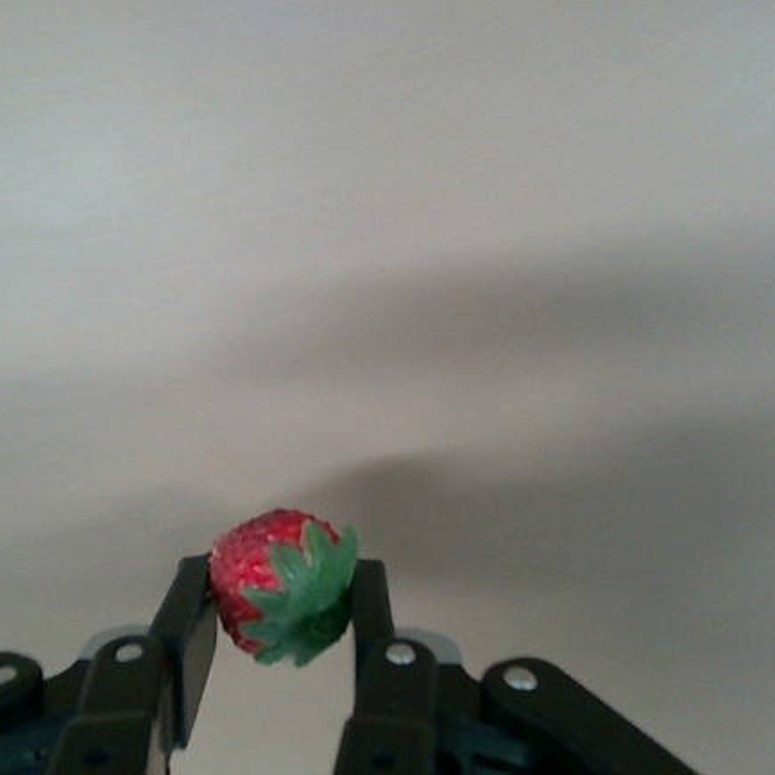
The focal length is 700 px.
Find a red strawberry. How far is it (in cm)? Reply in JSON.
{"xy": [281, 568], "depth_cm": 14.1}
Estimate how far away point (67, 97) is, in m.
0.208
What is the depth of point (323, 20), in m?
0.199
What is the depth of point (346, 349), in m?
0.214
